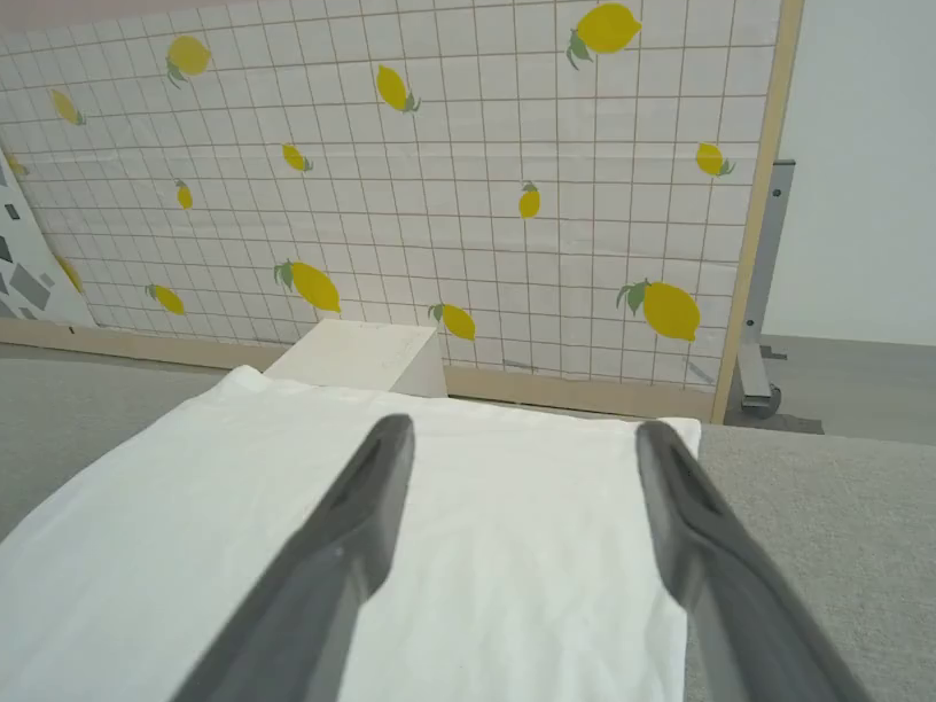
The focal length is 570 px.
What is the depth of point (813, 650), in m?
0.064
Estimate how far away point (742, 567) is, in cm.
7.6
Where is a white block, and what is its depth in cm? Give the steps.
Pixel: (369, 357)
Opposite edges: (289, 349), (441, 363)
Size in the image = sqrt((441 - 289)^2 + (363 - 349)^2) = 153 px
True size ≈ 25.1 cm
Depth = focal length * true size / size in the image = 570 * 25.1 / 153 = 93.5 cm
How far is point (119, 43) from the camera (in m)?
0.821
